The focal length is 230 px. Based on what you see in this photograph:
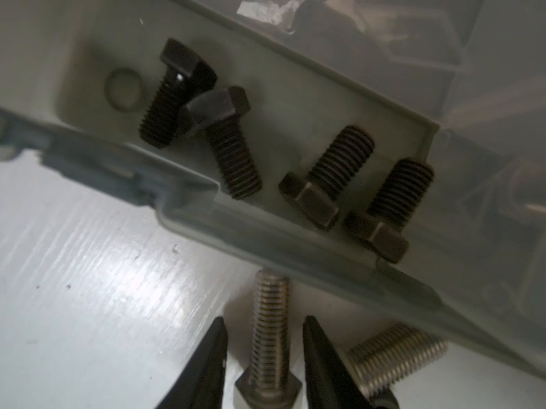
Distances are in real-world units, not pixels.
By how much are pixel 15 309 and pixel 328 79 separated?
149mm

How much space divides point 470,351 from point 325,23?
0.152m

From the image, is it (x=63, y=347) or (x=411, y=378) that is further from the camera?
(x=411, y=378)

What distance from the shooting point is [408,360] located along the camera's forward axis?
0.094 meters

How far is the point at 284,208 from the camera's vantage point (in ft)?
0.311

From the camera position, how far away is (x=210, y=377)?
0.230ft

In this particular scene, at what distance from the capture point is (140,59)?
0.083 meters

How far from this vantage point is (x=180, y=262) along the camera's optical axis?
92 millimetres

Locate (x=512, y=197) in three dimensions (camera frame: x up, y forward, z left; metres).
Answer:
(0.003, 0.108, -0.107)

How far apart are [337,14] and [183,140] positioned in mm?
76

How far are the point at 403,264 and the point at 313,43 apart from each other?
3.71 inches

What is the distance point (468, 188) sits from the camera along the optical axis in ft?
0.343

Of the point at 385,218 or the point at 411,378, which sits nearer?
the point at 385,218

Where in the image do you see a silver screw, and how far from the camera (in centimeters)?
[271, 336], 8.9 centimeters

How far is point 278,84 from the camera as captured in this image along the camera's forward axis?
9.1cm

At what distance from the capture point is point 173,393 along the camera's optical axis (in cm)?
6.0

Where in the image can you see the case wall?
(249, 226)

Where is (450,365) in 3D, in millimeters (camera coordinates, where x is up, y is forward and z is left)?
(-71, 113, -83)
